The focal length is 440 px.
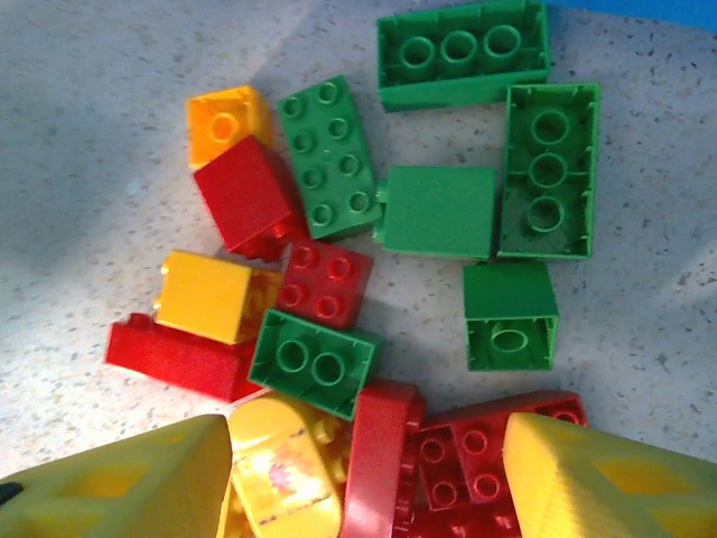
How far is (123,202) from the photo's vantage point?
0.23m

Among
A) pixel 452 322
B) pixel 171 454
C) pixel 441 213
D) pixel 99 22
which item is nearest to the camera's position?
pixel 171 454

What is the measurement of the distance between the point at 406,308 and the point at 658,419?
105 millimetres

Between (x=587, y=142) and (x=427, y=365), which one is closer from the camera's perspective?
(x=587, y=142)

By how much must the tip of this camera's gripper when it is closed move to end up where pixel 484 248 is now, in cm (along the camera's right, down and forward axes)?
(4.2, -4.3, 6.0)

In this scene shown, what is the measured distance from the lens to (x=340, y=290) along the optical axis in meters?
0.18

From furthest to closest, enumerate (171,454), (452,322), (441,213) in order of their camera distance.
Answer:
(452,322)
(441,213)
(171,454)

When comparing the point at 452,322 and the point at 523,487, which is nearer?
the point at 523,487

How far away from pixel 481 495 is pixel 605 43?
7.22 inches

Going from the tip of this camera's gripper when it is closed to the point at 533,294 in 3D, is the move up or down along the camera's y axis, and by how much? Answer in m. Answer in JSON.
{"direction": "up", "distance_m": 0.027}

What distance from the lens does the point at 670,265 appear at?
16.7cm

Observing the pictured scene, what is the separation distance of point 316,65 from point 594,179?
13.2 cm

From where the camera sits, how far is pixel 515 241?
165 mm

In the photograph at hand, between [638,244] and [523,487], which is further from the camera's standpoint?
[638,244]

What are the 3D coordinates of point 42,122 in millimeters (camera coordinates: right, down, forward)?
(-178, -85, 243)

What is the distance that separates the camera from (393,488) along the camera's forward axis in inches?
6.18

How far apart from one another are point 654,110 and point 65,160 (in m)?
0.29

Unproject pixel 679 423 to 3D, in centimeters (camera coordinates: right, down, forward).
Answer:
(12.1, 5.7, 16.4)

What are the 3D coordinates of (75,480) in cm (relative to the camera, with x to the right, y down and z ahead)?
(-4.3, 3.1, 6.6)

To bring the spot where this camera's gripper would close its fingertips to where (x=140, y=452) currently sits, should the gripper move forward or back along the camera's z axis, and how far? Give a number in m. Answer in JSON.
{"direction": "back", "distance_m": 0.021}

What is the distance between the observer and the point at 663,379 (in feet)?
0.55

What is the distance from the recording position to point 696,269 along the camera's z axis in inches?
6.51

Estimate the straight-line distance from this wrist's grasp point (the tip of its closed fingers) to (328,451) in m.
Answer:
0.09

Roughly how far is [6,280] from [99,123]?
0.340 feet

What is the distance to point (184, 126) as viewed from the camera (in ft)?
0.73

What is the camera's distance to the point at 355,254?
178 mm

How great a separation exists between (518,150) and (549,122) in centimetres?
1.5
